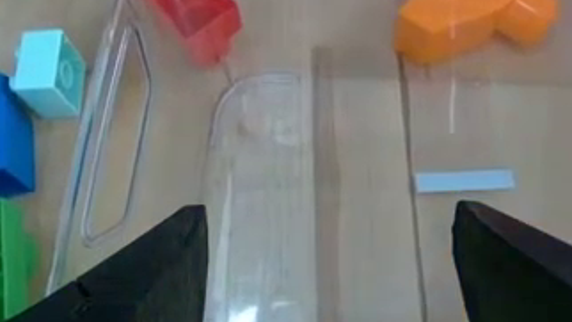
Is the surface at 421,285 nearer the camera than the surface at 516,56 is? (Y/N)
Y
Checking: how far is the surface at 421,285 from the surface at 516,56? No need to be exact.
127 mm
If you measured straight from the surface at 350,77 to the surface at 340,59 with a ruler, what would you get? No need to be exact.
12 mm
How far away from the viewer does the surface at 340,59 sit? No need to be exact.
295 mm
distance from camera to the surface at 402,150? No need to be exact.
274 mm
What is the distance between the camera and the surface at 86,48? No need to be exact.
306 mm
